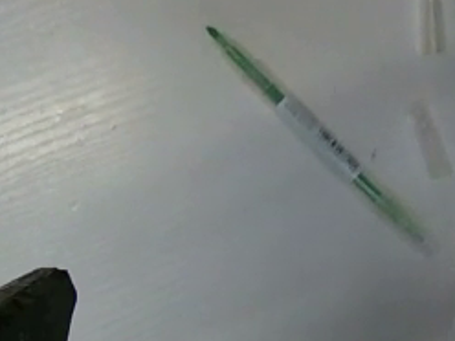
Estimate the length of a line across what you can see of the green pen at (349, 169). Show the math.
Physical size ≈ 14.6 cm
Edge pixels: (206, 26), (430, 250)
Size in pixels = sqrt((430 - 206)^2 + (250 - 26)^2) = 317 px
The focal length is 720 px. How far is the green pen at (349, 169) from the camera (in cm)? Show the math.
Depth = focal length * physical size / size in pixels = 720 * 14.6 / 317 = 33.2 cm
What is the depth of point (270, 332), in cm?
33.3
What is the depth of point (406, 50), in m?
0.331
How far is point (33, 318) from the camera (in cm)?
13.1
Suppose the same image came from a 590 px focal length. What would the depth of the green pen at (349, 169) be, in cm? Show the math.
Depth = focal length * physical size / size in pixels = 590 * 14.6 / 317 = 27.2 cm
